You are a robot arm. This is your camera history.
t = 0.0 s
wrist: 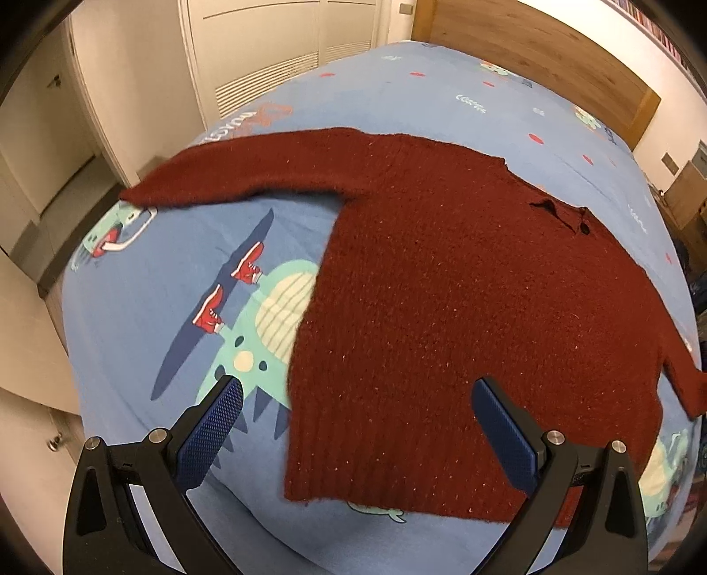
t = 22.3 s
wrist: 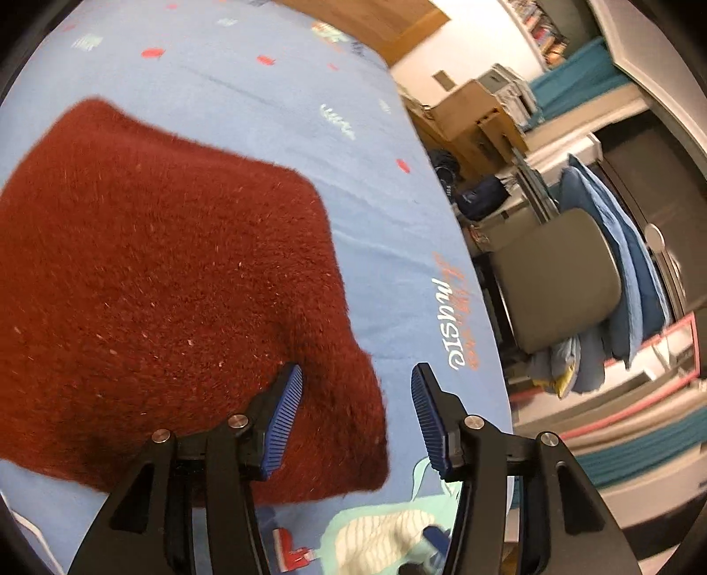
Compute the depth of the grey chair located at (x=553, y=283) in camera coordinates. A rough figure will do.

757 millimetres.

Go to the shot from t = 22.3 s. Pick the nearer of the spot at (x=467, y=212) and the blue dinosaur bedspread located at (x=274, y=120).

The blue dinosaur bedspread located at (x=274, y=120).

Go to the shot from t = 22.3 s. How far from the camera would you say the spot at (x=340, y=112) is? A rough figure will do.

506 millimetres.

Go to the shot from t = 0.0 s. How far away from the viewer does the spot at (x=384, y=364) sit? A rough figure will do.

210 millimetres.

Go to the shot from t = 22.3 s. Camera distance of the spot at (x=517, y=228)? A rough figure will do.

1504 millimetres.

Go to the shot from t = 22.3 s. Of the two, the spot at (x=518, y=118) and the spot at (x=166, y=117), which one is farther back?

The spot at (x=518, y=118).

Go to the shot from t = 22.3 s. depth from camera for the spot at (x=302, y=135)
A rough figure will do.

381 millimetres.

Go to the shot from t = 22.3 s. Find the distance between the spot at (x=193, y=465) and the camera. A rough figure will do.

61 millimetres.

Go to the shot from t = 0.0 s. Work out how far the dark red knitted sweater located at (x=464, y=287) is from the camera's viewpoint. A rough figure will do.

237 millimetres.

